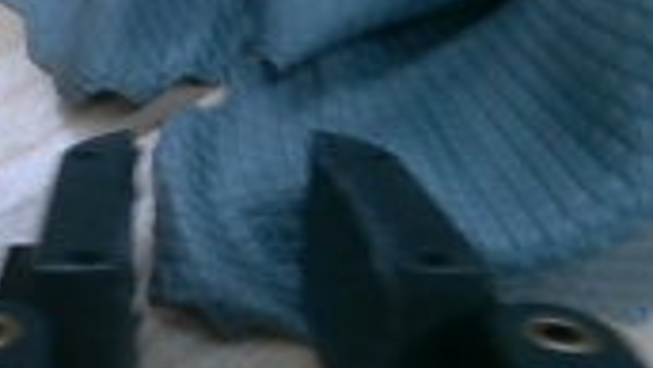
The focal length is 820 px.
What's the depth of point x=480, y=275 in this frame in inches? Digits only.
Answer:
3.0
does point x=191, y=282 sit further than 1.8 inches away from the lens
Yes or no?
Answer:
yes
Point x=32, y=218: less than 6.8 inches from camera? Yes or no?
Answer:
yes
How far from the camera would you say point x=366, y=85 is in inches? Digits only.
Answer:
4.2
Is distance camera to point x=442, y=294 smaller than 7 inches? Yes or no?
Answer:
yes
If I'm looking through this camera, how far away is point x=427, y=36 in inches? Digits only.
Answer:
4.2
